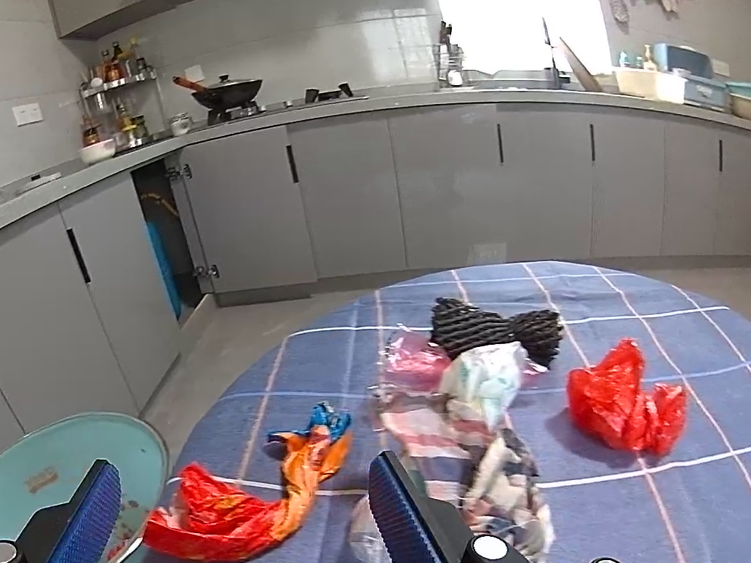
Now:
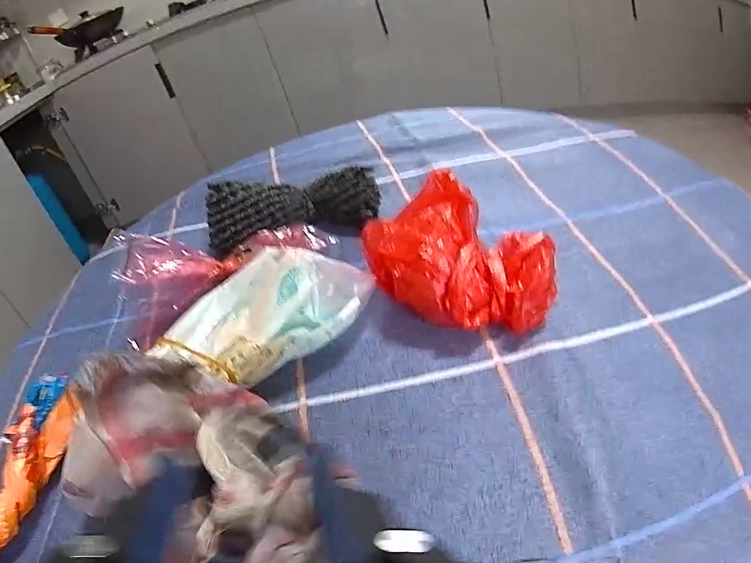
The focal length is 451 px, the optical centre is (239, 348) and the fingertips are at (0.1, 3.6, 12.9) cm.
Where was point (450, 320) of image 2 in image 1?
[624, 445]
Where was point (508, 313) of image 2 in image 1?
[655, 441]
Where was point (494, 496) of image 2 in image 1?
[649, 553]
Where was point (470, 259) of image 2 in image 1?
[641, 404]
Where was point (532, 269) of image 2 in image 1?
[674, 412]
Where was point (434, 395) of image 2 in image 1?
[610, 489]
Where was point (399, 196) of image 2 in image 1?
[568, 339]
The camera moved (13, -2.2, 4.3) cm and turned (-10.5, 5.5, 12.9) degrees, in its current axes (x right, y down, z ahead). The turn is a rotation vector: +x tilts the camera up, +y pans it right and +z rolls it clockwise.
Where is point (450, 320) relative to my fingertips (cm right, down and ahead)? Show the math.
In image 1: (624, 445)
Lens distortion: too large to triangulate
Estimated depth ≈ 18.0 cm
Right of the camera ≈ 9.2 cm
Down from the camera ≈ -1.2 cm
Offset = (right, down, depth) - fingertips = (9.2, -1.2, 18.0) - (0.1, 3.6, 12.9) = (9.1, -4.8, 5.1) cm
Is that point where the fingertips would close? no
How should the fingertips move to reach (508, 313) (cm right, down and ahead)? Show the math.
In image 1: (655, 441)
Lens distortion: too large to triangulate
Estimated depth ≈ 17.0 cm
Right of the camera ≈ 11.7 cm
Down from the camera ≈ -1.5 cm
Offset = (right, down, depth) - fingertips = (11.7, -1.5, 17.0) - (0.1, 3.6, 12.9) = (11.6, -5.1, 4.1) cm
Is that point where the fingertips would close? no
